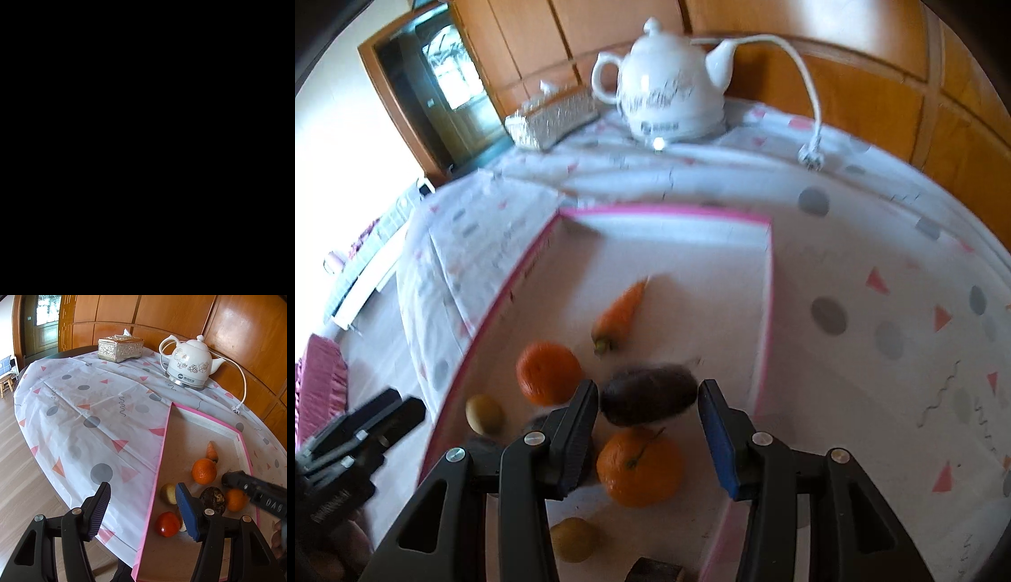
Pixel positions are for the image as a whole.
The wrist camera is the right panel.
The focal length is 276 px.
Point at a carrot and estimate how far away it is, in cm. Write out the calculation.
Pixel: (622, 314)
Endpoints: (606, 309), (634, 321)
Apparent size = √((634 − 606)² + (321 − 309)²) = 30 px
Physical size ≈ 2.0 cm
Distance = focal length × physical size / apparent size = 276 × 2.0 / 30 = 18.4 cm
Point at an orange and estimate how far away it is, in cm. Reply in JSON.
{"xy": [640, 466], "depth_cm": 10.4}
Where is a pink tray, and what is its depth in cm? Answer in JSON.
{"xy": [767, 287], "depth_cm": 14.9}
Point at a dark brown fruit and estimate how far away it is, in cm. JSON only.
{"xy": [649, 396], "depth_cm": 11.1}
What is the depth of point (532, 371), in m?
0.140
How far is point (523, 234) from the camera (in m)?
0.288
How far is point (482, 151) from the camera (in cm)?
296.5
